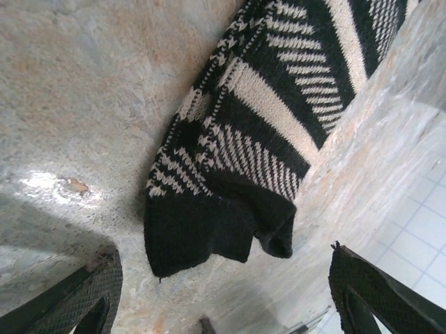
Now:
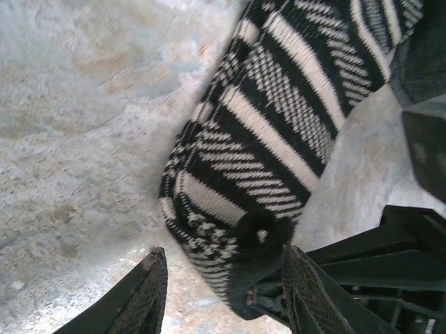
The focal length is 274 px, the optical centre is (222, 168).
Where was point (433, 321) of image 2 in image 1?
out of view
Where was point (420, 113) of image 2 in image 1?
moved
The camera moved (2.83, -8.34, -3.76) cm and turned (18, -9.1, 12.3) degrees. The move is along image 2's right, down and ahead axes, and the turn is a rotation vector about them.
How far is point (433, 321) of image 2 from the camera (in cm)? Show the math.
In image 1: out of view, so can't triangulate
Estimated depth ≈ 10.0 cm
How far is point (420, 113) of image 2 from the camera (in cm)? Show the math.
In image 1: it moved, so can't triangulate
Estimated depth ≈ 11.6 cm
